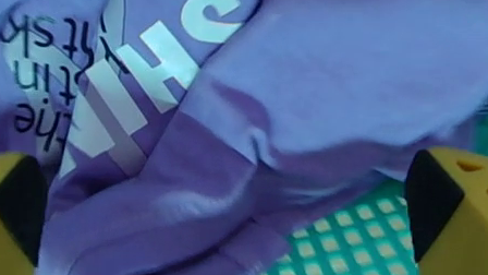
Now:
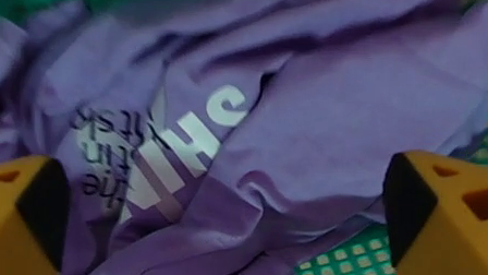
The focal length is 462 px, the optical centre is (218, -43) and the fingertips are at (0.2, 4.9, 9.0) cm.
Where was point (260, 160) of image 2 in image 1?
[256, 93]
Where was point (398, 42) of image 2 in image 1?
out of view
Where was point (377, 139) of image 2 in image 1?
[409, 71]
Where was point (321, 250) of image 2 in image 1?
[322, 213]
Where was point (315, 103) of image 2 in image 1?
[338, 15]
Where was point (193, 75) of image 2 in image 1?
out of view
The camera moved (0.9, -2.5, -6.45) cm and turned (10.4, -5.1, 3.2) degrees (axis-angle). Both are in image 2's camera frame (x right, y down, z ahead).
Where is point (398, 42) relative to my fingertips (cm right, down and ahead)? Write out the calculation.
Match in image 1: out of view, so can't triangulate
Depth: about 19.5 cm
Right of the camera: about 8.2 cm
Down from the camera: about 3.8 cm
Offset = (right, down, depth) - fingertips = (8.2, 3.8, 19.5) - (0.2, 4.9, 9.0) = (8.0, -1.1, 10.5) cm
Between the fingers? no
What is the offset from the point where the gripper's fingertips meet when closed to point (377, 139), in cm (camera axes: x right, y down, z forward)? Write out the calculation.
Match in image 1: (409, 71)
Lens distortion: small
Without the rotation = (409, 71) rotated by (-10.4, 5.1, -3.2) degrees = (483, 159)
Shift in x = 483 - 377 = 106 px
Pixels from centre = 483 - 218 = 265 px
Depth = (focal length * move right - pixels from centre * move ahead) / shift = (462 * 0.9 - 265 * (-6.45)) / 106 = (415.8 - (-1709.25)) / 106 = 2125.05 / 106 = 20.0 cm
Right of the camera: about 7.8 cm
Down from the camera: about 8.8 cm
Offset = (right, down, depth) - fingertips = (7.8, 8.8, 20.0) - (0.2, 4.9, 9.0) = (7.6, 3.9, 11.0) cm
Between the fingers? no
